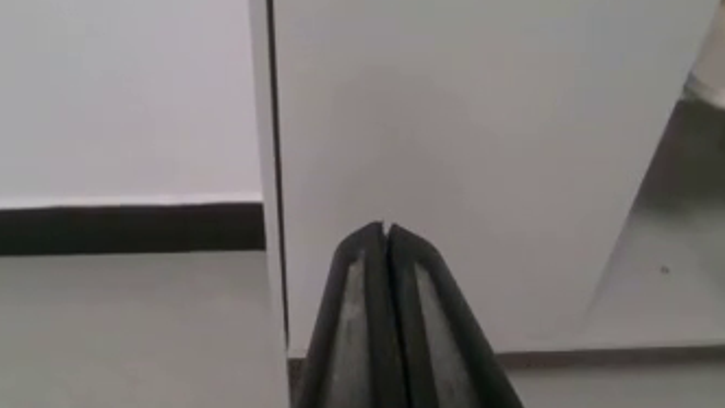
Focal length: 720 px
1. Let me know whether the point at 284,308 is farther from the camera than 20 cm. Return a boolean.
True
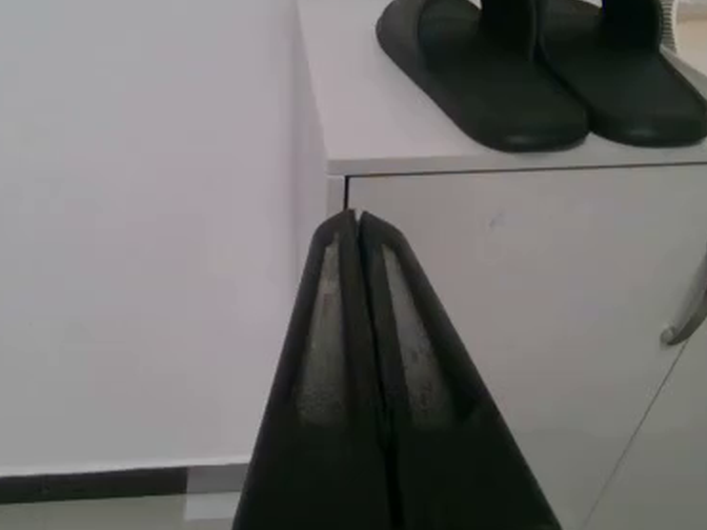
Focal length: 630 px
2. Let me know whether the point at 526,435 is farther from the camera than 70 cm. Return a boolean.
False
